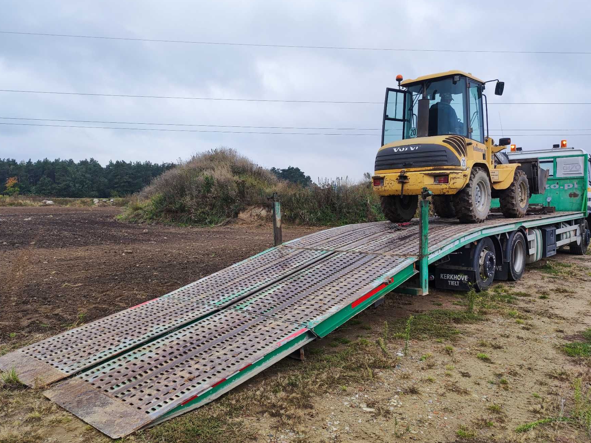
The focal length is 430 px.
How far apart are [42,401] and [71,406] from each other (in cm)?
35

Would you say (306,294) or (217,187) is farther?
(217,187)

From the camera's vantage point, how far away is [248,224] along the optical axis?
19.2m

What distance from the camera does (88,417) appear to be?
10.6ft

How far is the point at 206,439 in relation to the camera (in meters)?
3.00

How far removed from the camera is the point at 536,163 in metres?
10.6

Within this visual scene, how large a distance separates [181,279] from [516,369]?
5.66 m

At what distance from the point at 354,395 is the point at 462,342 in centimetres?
196

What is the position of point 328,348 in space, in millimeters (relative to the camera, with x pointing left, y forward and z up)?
(-369, 4850, -1414)

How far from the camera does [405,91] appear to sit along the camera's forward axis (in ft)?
27.2

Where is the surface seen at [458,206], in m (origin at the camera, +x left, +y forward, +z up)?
(-2.83, 7.62, 0.26)

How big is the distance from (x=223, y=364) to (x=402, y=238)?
3.85m

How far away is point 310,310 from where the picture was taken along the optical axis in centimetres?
460

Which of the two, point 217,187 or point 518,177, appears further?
point 217,187

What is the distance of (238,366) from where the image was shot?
369 centimetres

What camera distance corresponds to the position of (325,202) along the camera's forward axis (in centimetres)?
1871

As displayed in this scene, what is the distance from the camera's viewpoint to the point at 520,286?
7.98 m

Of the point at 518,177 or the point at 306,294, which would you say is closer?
the point at 306,294

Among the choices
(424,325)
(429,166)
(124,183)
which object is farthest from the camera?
(124,183)

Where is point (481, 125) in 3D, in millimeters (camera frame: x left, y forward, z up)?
(-3453, 8170, 1773)

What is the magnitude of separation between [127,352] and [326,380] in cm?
197

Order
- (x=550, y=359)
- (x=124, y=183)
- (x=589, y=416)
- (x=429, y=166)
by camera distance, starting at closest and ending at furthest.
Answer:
(x=589, y=416), (x=550, y=359), (x=429, y=166), (x=124, y=183)

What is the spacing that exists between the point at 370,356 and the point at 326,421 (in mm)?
1382
